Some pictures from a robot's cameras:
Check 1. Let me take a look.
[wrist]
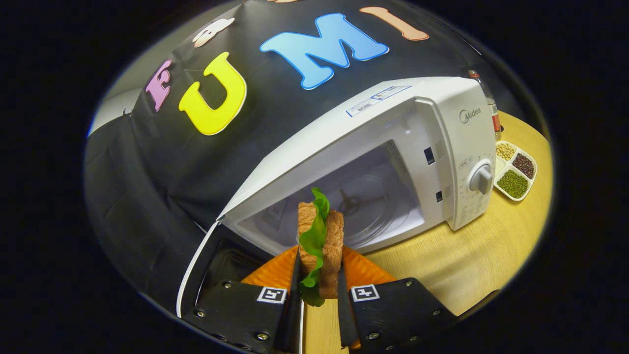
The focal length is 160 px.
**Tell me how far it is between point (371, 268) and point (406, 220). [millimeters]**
181 millimetres

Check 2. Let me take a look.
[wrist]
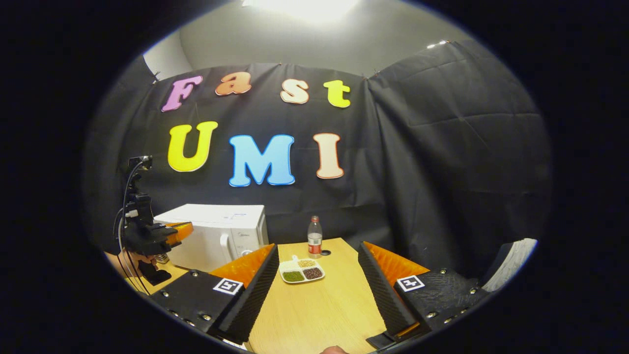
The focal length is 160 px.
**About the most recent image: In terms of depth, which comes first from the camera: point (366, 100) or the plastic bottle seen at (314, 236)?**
the plastic bottle seen at (314, 236)

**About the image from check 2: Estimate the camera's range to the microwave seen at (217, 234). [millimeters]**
404 millimetres

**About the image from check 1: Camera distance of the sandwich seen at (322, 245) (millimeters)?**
108 millimetres

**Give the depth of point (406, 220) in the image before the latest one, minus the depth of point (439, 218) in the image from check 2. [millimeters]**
-342 millimetres

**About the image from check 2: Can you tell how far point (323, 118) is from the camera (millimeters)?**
911 millimetres

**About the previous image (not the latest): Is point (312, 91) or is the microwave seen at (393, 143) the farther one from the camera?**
point (312, 91)

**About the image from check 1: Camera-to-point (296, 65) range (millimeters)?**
355 millimetres

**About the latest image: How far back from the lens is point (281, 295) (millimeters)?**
367 millimetres

